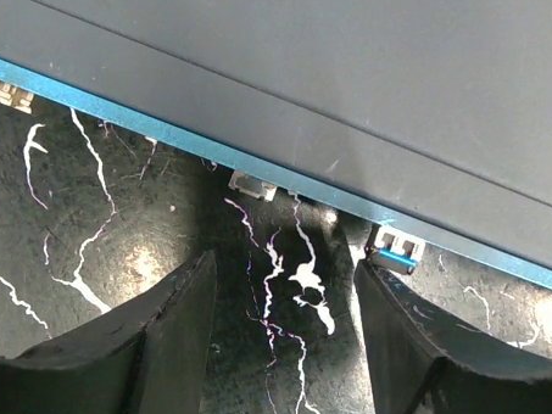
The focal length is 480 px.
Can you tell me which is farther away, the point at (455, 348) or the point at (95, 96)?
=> The point at (95, 96).
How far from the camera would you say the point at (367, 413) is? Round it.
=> 17 cm.
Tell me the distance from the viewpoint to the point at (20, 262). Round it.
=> 16 cm.
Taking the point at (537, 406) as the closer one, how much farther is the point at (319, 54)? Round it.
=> 7 cm.
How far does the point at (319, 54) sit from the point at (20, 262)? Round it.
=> 12 cm.
